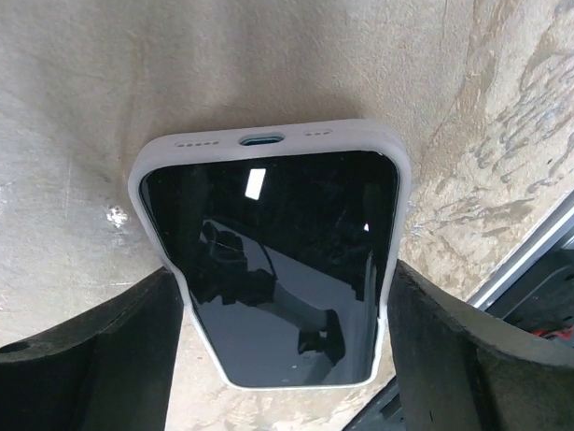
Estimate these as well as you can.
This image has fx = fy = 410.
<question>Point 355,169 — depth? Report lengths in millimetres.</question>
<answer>Approximately 101 mm.</answer>
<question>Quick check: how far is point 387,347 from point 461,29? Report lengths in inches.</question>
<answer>Approximately 3.4 in.</answer>
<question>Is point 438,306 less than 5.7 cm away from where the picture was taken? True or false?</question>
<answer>False.</answer>
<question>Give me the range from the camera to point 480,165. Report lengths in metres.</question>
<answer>Approximately 0.139 m.</answer>
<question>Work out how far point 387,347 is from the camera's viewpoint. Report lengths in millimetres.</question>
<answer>Approximately 118 mm.</answer>
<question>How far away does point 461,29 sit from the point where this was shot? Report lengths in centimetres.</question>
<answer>Approximately 9.9 cm.</answer>
